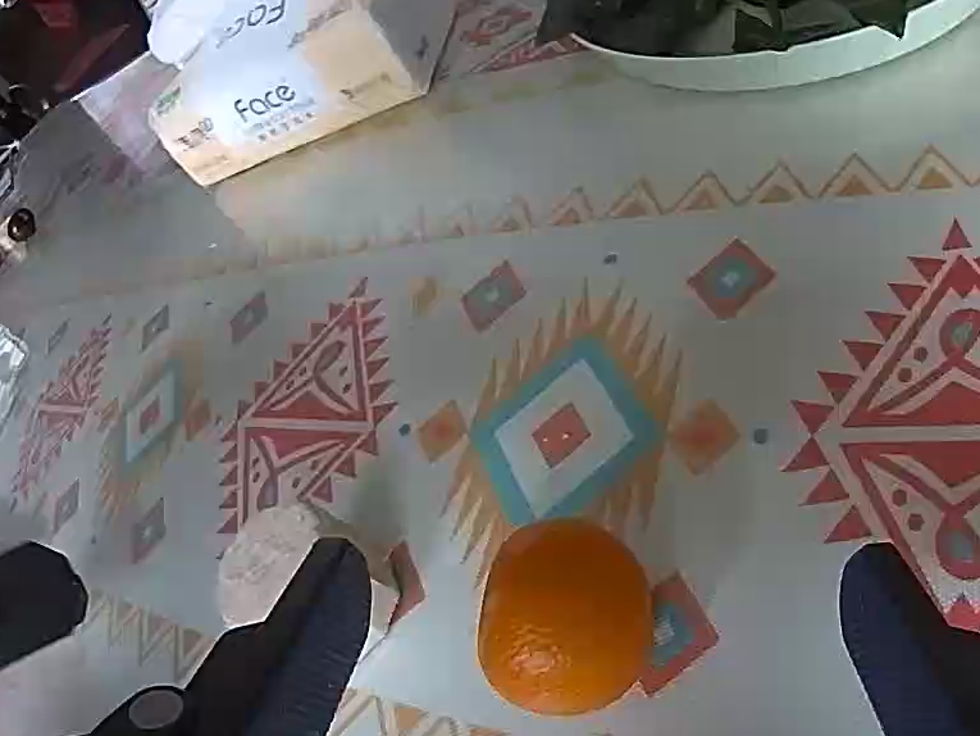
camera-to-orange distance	12.5 cm
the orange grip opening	3.1 cm
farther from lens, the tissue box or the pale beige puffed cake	the tissue box
